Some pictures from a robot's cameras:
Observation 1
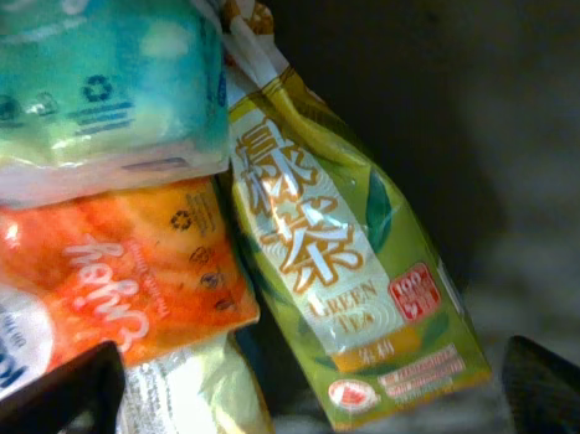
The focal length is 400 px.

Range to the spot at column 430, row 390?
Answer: Roughly 11.9 centimeters from the viewpoint.
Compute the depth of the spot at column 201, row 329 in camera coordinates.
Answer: The camera is 12.3 centimeters from the spot at column 201, row 329.
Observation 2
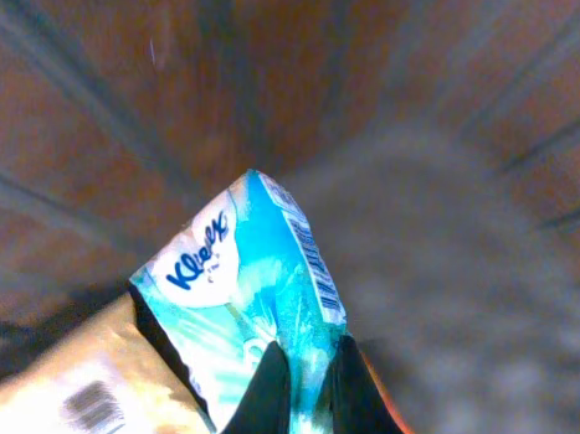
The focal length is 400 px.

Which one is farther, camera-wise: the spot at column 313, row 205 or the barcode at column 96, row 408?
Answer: Farther: the spot at column 313, row 205
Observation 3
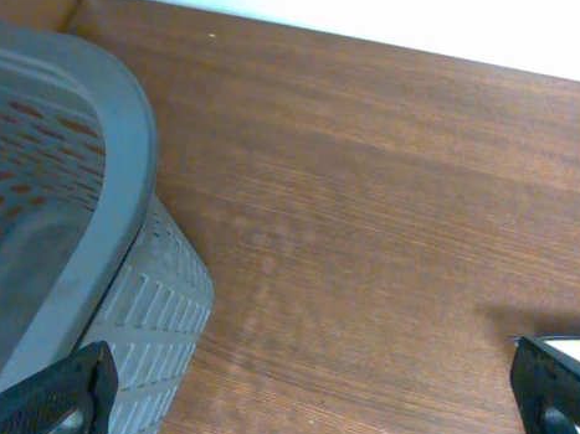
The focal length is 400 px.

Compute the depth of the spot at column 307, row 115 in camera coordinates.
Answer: Its depth is about 49.0 centimeters.
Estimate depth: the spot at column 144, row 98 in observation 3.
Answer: The depth is 16.7 centimeters.
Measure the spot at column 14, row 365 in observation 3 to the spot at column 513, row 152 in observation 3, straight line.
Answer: 47.8 centimeters
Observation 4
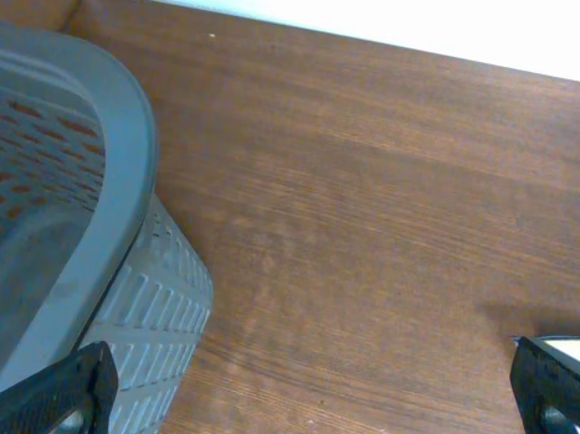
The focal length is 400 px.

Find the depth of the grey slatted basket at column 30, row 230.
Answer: It's about 43.3 centimeters away.
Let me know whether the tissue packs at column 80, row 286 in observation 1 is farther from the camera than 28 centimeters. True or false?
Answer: false
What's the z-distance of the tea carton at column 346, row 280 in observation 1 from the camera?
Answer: 11.3 centimeters or so.
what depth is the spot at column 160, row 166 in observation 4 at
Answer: I'd estimate 48.8 centimeters.
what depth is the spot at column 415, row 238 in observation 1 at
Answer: Approximately 11.0 centimeters.
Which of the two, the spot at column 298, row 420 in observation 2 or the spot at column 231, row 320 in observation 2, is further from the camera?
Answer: The spot at column 231, row 320 in observation 2, it's more distant.
